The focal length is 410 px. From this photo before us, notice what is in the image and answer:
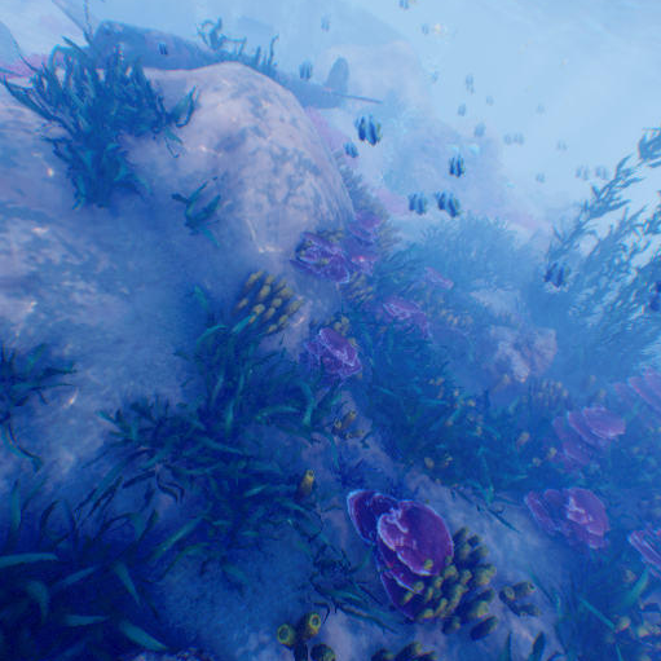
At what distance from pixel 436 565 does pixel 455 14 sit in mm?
78177

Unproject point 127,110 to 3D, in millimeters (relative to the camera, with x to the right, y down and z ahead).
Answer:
(-3598, -3880, 7482)

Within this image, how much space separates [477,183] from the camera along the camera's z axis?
24.4 metres

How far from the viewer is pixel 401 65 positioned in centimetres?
2764

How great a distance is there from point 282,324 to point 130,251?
2.87 metres

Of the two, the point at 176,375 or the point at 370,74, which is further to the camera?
the point at 370,74

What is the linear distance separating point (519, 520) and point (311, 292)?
597cm

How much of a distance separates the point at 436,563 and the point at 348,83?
89.0 ft

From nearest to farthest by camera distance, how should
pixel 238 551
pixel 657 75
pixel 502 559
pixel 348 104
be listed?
1. pixel 238 551
2. pixel 502 559
3. pixel 348 104
4. pixel 657 75

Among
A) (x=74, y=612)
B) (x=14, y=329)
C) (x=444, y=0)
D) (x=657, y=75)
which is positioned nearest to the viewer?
(x=74, y=612)

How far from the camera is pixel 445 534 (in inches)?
218

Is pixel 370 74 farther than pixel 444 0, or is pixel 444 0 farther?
pixel 444 0

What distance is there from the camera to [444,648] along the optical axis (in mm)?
5095

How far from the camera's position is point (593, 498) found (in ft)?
23.6

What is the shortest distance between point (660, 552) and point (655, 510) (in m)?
0.84

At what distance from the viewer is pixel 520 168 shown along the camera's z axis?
5583cm

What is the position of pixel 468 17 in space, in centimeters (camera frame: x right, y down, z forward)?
(1946, -4384, 5968)

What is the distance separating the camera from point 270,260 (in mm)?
8486

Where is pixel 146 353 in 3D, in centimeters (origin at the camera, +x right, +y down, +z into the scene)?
(-281, 37, 634)

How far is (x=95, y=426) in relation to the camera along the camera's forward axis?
5.46 m

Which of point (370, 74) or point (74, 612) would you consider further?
point (370, 74)

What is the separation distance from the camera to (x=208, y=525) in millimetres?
5215

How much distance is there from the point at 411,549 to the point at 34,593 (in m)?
4.08
